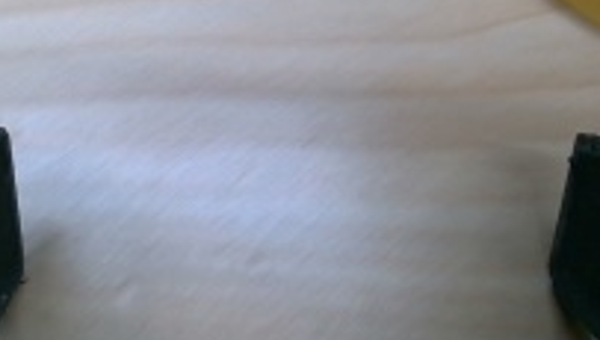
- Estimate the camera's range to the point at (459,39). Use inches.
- Approximately 4.8 inches.
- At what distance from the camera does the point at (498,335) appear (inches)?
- The point at (498,335) sits about 4.0 inches away.
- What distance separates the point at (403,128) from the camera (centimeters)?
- Roughly 11.3 centimeters.
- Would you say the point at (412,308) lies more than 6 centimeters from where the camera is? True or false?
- true
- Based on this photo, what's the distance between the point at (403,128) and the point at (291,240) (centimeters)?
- Roughly 2.9 centimeters in a straight line.
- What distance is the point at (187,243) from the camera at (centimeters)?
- 10.1 centimeters or so.
